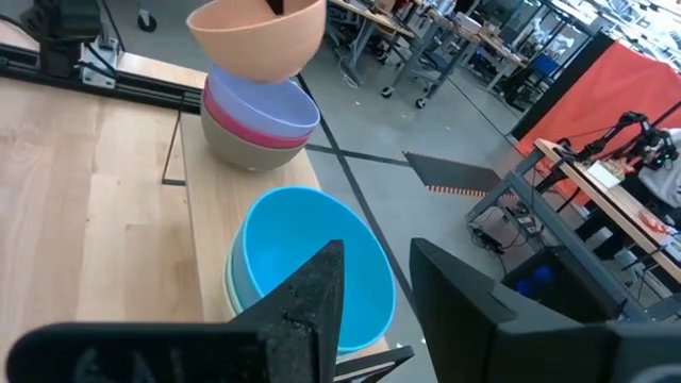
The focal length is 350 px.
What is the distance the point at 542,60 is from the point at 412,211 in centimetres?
434.2

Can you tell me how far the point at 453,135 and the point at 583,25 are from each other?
2.734m

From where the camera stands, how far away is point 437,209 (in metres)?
2.733

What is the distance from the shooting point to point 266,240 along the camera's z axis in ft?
1.060

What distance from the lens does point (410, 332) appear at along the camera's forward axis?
1730 millimetres

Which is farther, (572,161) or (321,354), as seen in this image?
(572,161)

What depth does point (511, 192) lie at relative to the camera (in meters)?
2.762

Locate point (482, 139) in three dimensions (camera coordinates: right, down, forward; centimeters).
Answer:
(184.4, -71.1, 447.4)

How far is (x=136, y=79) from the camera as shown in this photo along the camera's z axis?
2.301 ft

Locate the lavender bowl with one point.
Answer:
(263, 106)

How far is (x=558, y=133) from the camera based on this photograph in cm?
465.8

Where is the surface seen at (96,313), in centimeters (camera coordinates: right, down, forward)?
(-29.3, 14.3, 41.1)

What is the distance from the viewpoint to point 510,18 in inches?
199.27

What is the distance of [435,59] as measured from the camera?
452.5 centimetres

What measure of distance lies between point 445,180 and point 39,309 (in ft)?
10.038

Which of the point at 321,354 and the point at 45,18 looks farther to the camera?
the point at 45,18

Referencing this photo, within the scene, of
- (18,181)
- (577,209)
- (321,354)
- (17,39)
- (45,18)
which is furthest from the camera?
(577,209)

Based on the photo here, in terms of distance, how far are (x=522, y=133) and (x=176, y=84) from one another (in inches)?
211.86
